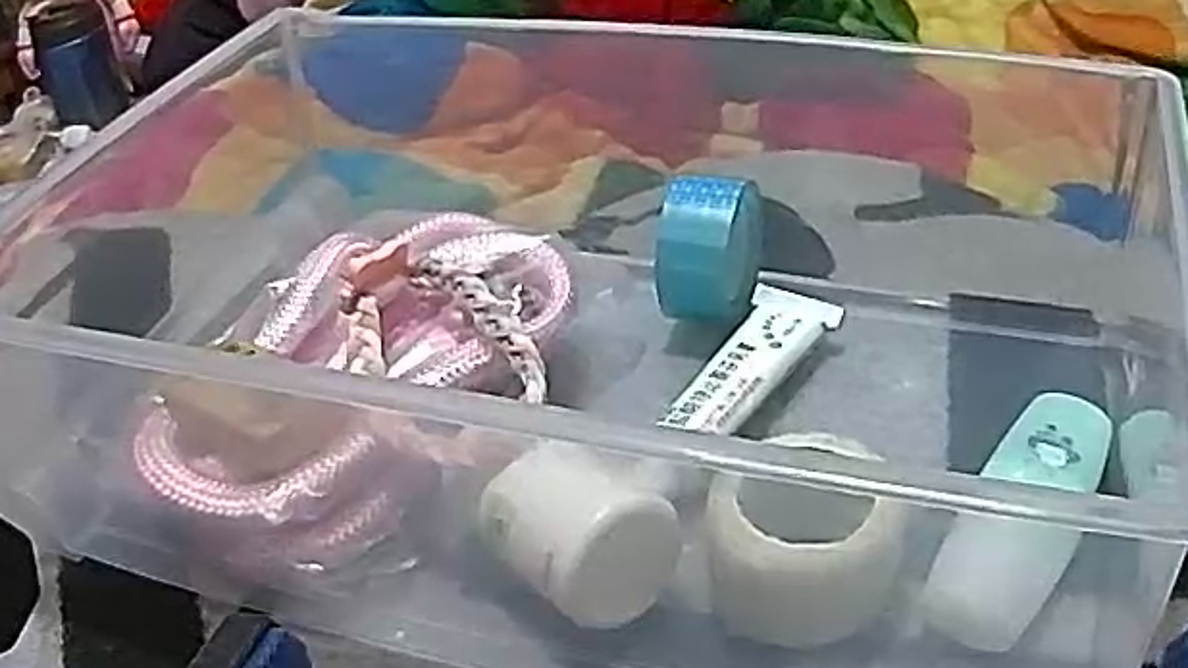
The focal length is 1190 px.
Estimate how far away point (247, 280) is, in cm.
32.7
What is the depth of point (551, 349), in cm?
30.6
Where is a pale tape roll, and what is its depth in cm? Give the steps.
Pixel: (800, 588)
Opposite edges: (706, 551), (896, 582)
Apparent size = sqrt((896 - 706)**2 + (582 - 551)**2) = 193 px
Actual size ~ 2.9 cm
Distance from the camera = focal length * actual size / apparent size = 1190 * 2.9 / 193 = 17.9 cm
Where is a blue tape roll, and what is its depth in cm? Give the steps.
Pixel: (713, 214)
Opposite edges: (700, 319), (716, 176)
Apparent size = sqrt((716 - 700)**2 + (319 - 176)**2) = 144 px
Actual size ~ 3.6 cm
Distance from the camera = focal length * actual size / apparent size = 1190 * 3.6 / 144 = 29.8 cm
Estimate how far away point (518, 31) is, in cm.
31.0
